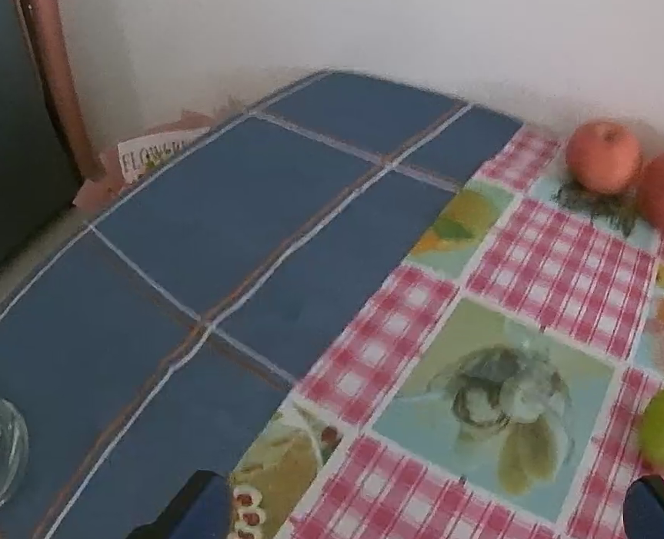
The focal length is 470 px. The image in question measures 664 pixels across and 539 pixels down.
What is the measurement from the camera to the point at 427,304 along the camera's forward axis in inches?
11.92

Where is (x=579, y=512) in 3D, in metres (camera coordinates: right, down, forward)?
(0.125, 0.125, 0.196)

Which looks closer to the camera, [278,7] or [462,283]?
[462,283]

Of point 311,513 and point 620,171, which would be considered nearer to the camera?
point 311,513

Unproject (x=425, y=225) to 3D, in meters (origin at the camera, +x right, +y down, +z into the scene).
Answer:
(0.071, -0.034, 0.357)

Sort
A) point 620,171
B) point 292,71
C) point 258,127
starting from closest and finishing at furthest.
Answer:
point 620,171 < point 258,127 < point 292,71

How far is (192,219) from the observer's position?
390 mm

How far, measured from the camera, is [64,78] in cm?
109.9

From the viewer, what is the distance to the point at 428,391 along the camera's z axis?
0.849ft

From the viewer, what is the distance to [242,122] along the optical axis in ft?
1.662

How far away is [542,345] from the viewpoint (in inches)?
10.68

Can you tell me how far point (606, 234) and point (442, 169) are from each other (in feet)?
0.505

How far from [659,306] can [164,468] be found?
34.4 cm

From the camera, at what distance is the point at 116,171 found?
2.452 feet

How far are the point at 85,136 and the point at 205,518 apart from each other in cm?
144.9

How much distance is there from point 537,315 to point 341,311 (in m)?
0.129

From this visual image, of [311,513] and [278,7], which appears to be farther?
[278,7]

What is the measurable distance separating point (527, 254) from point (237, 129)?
1.088ft

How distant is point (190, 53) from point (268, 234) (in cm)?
57.2

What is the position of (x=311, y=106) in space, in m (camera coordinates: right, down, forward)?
(-0.028, -0.185, 0.517)

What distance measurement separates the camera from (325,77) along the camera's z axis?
22.68 inches

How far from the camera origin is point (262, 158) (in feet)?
1.460

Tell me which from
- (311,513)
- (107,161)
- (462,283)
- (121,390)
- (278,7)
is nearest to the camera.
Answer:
(311,513)
